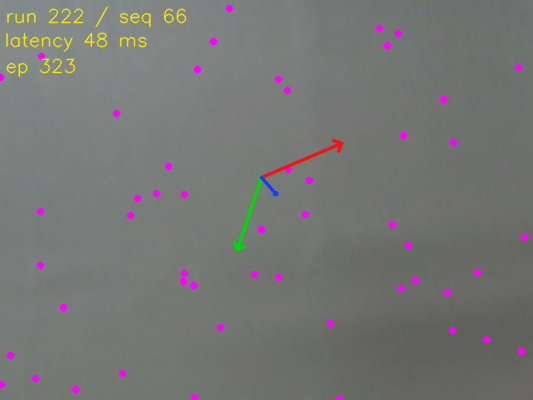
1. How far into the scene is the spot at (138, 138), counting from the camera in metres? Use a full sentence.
Along the camera's viewing axis, the spot at (138, 138) is 0.550 metres out.
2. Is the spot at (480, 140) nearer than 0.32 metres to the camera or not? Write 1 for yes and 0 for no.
0
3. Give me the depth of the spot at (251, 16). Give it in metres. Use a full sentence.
The spot at (251, 16) is at a depth of 0.533 metres.
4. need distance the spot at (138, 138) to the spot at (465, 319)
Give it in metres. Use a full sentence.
The segment joining the spot at (138, 138) and the spot at (465, 319) has a length of 0.316 metres.
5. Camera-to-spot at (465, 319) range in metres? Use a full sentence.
The distance between the lens and the spot at (465, 319) is 0.574 metres.
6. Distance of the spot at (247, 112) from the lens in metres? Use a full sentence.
In this image, the depth of the spot at (247, 112) is roughly 0.546 metres.
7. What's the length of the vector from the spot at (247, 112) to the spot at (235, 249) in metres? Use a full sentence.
The spot at (235, 249) lies at a distance from the spot at (247, 112) of about 0.114 metres.
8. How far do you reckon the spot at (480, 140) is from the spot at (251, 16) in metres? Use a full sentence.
Going straight from the spot at (480, 140) to the spot at (251, 16) covers 0.209 metres.
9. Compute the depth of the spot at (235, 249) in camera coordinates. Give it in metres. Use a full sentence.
The distance from the camera to the spot at (235, 249) is 0.565 metres.
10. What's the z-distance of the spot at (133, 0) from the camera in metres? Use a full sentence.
The depth at the spot at (133, 0) is 0.531 metres.
